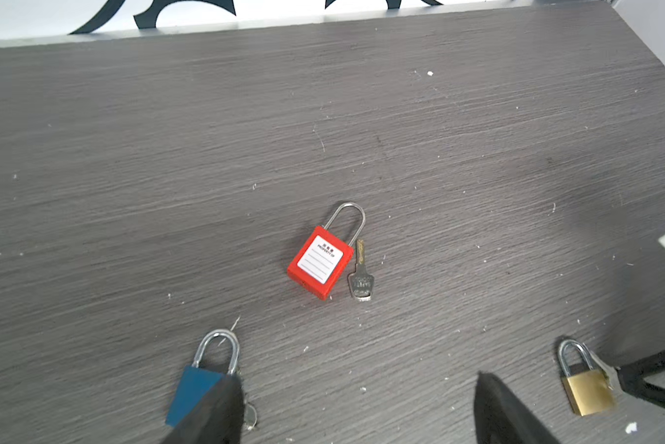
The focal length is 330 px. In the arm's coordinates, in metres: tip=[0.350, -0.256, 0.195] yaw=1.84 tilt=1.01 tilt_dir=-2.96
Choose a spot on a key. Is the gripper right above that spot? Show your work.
Key: at (360, 280)
Spot straight below the gripper: (318, 410)
Error right in the picture ≈ 0.033 m
Error up in the picture ≈ 0.095 m
Picture right, in the arm's axes = (cos(yaw), sin(yaw)) = (cos(1.84), sin(1.84)) = (-0.266, 0.964)
Picture up, in the arm's axes = (-sin(yaw), cos(yaw)) = (-0.964, -0.266)
Move = error right × picture right + error up × picture up = 0.033 × (-0.266, 0.964) + 0.095 × (-0.964, -0.266) = (-0.100, 0.007) m
Target = tip + move = (0.350, -0.256) + (-0.100, 0.007) = (0.250, -0.249) m
Length of the move = √((-0.100)² + 0.007²) = 0.100 m
Lined up (within 0.02 m)? 0.100 ≥ 0.02, so no
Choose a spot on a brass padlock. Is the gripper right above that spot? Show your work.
Brass padlock: at (587, 385)
Spot straight below the gripper: (318, 410)
Error right in the picture ≈ 0.222 m
Error up in the picture ≈ 0.015 m
Picture right, in the arm's axes = (cos(yaw), sin(yaw)) = (cos(1.84), sin(1.84)) = (-0.266, 0.964)
Picture up, in the arm's axes = (-sin(yaw), cos(yaw)) = (-0.964, -0.266)
Move = error right × picture right + error up × picture up = 0.222 × (-0.266, 0.964) + 0.015 × (-0.964, -0.266) = (-0.074, 0.210) m
Target = tip + move = (0.350, -0.256) + (-0.074, 0.210) = (0.276, -0.046) m
Length of the move = √((-0.074)² + 0.210²) = 0.223 m
Lined up (within 0.02 m)? 0.223 ≥ 0.02, so no
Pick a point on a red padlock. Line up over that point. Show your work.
Red padlock: at (318, 266)
Spot straight below the gripper: (318, 410)
Error right in the picture ≈ -0.005 m
Error up in the picture ≈ 0.098 m
Picture right, in the arm's axes = (cos(yaw), sin(yaw)) = (cos(1.84), sin(1.84)) = (-0.266, 0.964)
Picture up, in the arm's axes = (-sin(yaw), cos(yaw)) = (-0.964, -0.266)
Move = error right × picture right + error up × picture up = -0.005 × (-0.266, 0.964) + 0.098 × (-0.964, -0.266) = (-0.093, -0.031) m
Target = tip + move = (0.350, -0.256) + (-0.093, -0.031) = (0.257, -0.287) m
Length of the move = √((-0.093)² + (-0.031)²) = 0.098 m
Lined up already (within 0.02 m)? 0.098 ≥ 0.02, so no
